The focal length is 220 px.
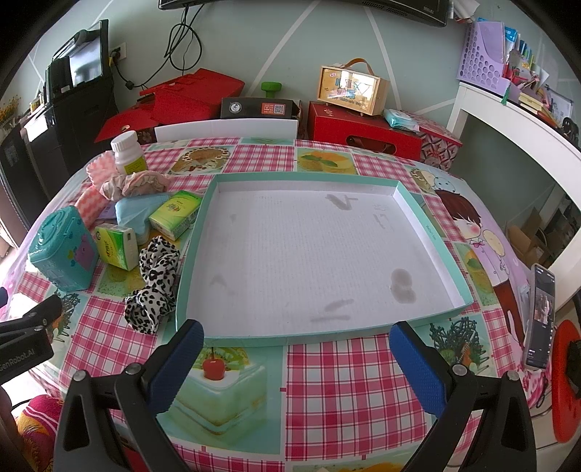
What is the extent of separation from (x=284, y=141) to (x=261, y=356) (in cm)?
43.9

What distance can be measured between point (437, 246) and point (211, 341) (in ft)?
0.92

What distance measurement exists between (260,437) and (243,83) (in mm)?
875

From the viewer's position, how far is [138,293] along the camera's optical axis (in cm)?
16.3

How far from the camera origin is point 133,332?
0.17m

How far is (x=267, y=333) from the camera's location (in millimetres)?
187

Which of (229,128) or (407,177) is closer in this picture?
(407,177)

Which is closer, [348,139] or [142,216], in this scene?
[142,216]

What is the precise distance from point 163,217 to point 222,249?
0.09m

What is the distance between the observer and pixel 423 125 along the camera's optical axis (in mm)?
553

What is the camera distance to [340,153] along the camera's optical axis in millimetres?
434

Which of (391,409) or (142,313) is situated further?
(142,313)

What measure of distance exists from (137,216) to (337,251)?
0.25 meters

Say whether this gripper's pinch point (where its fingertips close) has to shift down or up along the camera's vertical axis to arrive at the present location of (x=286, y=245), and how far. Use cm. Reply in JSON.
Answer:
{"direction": "up", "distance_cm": 4.8}

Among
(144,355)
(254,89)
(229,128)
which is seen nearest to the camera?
(144,355)

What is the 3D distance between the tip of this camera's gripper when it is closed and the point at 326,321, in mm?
78

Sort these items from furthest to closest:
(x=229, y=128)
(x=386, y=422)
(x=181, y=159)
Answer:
(x=229, y=128), (x=181, y=159), (x=386, y=422)

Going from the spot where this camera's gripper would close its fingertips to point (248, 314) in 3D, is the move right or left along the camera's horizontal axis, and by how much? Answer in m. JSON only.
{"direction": "left", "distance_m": 0.043}

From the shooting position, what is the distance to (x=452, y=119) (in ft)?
1.87

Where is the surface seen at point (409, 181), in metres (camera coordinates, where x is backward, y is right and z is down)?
(-0.397, 0.237, -0.153)

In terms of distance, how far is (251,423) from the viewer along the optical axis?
0.441ft

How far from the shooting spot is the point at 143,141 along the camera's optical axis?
0.59m

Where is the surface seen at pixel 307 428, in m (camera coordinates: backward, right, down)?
(-0.134, 0.010, 0.132)

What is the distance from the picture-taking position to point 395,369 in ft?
0.56

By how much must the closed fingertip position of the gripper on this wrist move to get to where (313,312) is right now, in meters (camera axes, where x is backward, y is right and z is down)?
(-0.074, 0.017, 0.016)

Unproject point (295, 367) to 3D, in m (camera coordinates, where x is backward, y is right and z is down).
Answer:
(-0.170, 0.001, 0.093)

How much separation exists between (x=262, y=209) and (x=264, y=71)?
676mm
